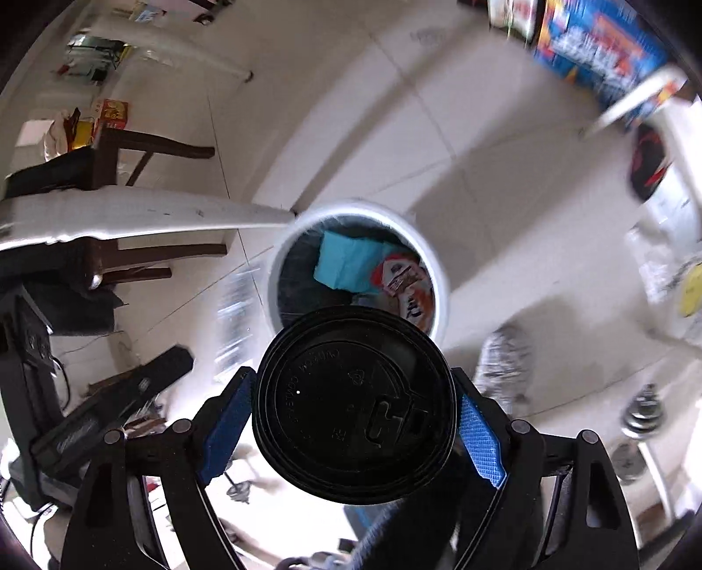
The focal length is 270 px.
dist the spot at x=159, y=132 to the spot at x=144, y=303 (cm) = 89
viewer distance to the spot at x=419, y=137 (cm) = 50
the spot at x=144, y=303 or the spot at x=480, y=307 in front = spot at x=480, y=307
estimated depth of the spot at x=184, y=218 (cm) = 35
